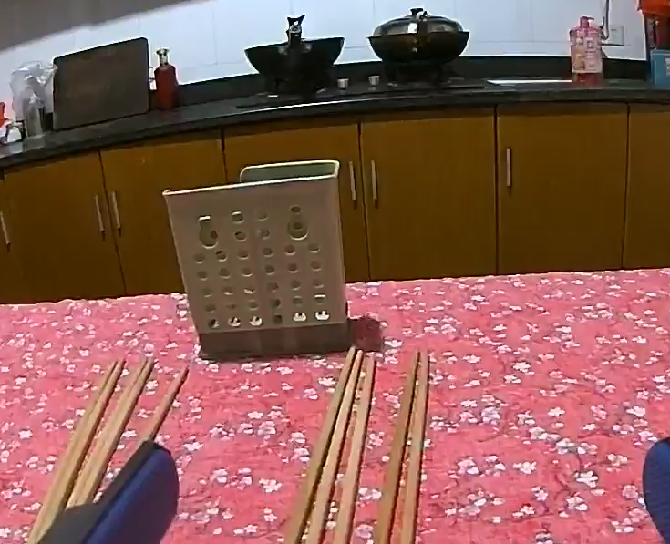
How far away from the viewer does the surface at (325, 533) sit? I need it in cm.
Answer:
26.9 cm.
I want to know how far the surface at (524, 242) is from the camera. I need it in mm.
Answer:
1611 mm.
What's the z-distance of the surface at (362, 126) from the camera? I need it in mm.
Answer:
1509 mm.
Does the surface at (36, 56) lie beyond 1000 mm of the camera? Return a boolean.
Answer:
True
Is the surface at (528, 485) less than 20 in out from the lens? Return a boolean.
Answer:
True
